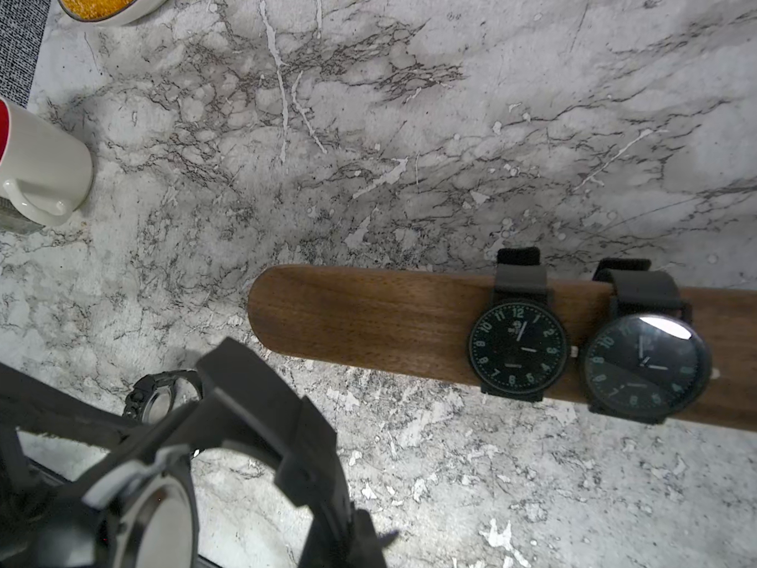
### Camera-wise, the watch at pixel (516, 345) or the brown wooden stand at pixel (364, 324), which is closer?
watch

